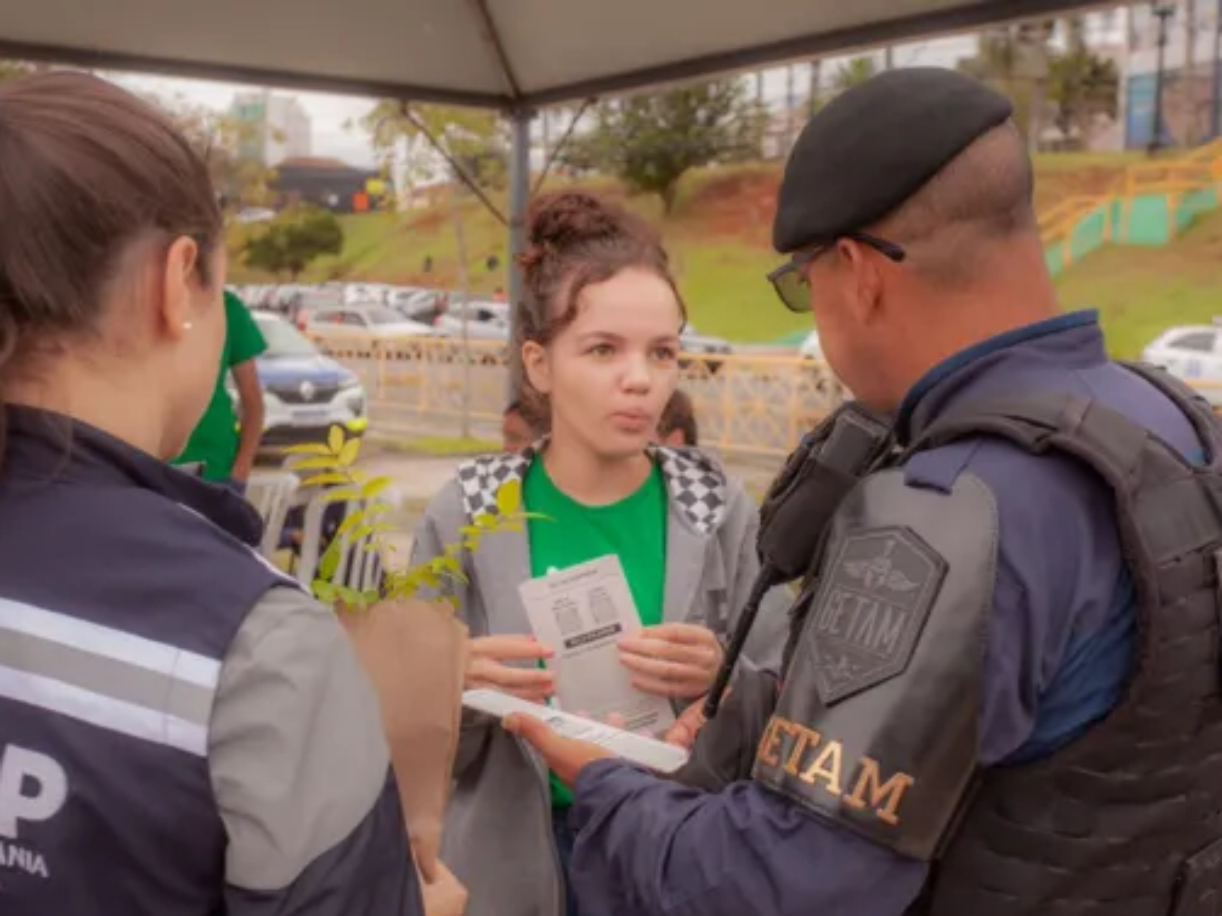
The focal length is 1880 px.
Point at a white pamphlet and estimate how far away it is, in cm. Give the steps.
Position in the image: (581, 730)
Edge pixels: (465, 693), (683, 764)
Size in pixels = sqrt((683 - 465)^2 + (764 - 693)^2) = 229 px
True size: about 20.7 cm
Depth = focal length * true size / size in pixels = 1880 * 20.7 / 229 = 169.9 cm
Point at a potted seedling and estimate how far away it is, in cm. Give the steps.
Position in the image: (399, 628)
Edge pixels: (341, 428), (438, 851)
Size in pixels = sqrt((438 - 341)^2 + (851 - 428)^2) = 434 px
True size: about 34.5 cm
Depth = focal length * true size / size in pixels = 1880 * 34.5 / 434 = 149.4 cm
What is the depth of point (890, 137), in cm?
148.7
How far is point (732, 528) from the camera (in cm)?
211.3
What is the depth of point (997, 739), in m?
1.376
